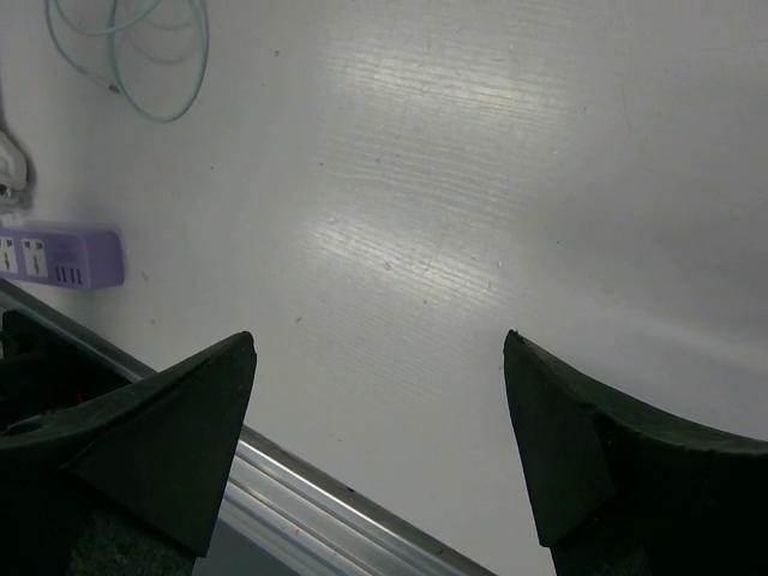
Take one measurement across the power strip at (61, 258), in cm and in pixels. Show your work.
Actual size ≈ 5.2 cm
Opposite edges: (60, 286), (63, 228)
Apparent size = √((63 − 60)² + (286 − 228)²) = 58 px
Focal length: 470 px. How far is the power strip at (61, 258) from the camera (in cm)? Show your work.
Distance from the camera = focal length × actual size ÷ apparent size = 470 × 5.2 ÷ 58 = 42.1 cm
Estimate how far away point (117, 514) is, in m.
0.076
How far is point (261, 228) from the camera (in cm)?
33.9
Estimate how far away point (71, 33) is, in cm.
39.1
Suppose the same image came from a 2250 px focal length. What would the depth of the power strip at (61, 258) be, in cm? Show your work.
Distance from the camera = focal length × actual size ÷ apparent size = 2250 × 5.2 ÷ 58 = 201.7 cm
